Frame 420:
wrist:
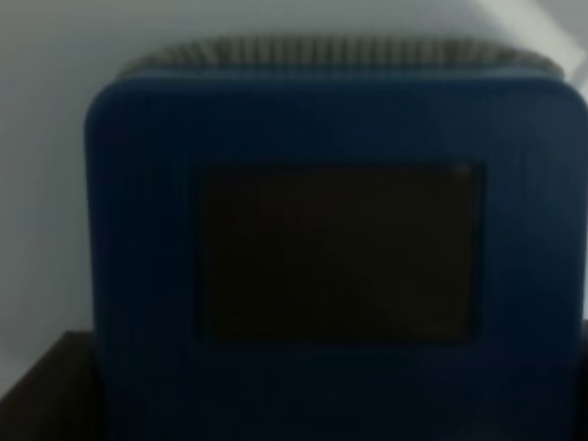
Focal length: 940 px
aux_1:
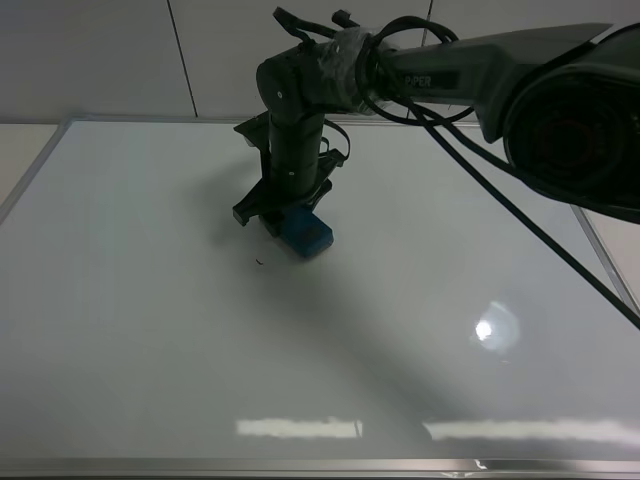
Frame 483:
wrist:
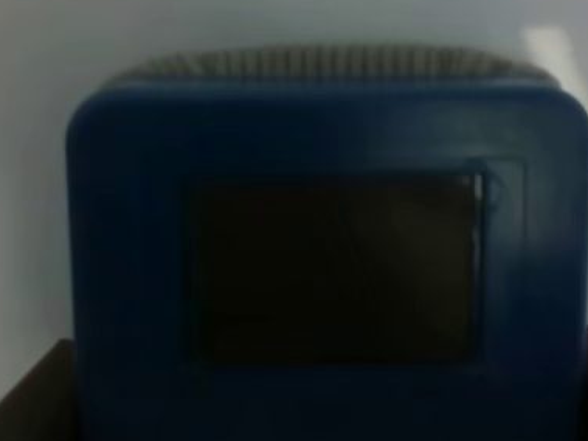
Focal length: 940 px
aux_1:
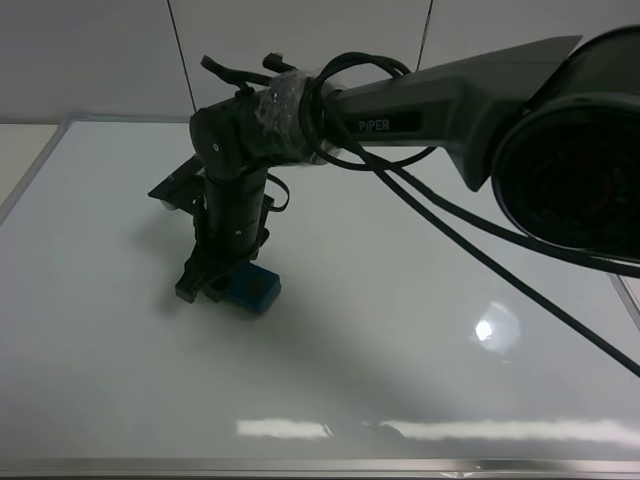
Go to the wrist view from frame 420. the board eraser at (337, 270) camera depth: 4.1 inches
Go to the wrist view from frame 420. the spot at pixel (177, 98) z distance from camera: 4.0 inches
